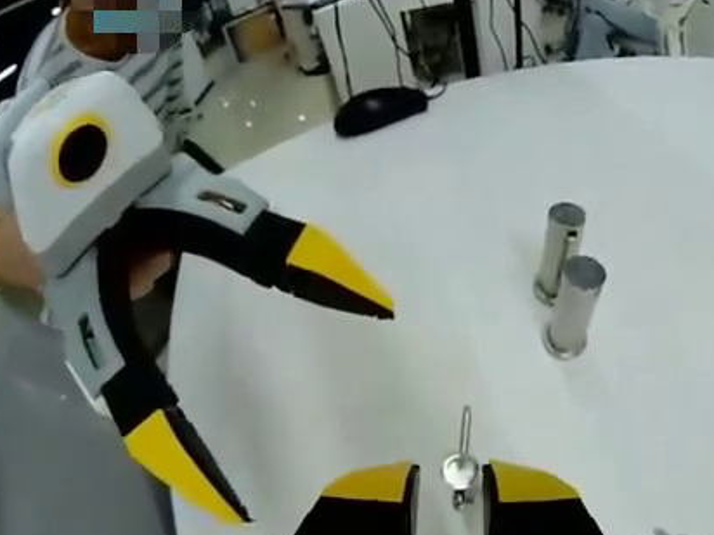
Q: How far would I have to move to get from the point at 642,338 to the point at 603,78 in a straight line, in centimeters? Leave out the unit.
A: 39.7
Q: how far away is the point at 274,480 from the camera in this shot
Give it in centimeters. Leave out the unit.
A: 18.4
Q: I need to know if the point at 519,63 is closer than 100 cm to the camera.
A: no
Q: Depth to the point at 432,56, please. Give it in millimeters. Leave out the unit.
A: 2178
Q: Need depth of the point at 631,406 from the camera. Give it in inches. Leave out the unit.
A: 5.5
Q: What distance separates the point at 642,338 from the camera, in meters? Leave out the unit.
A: 0.161
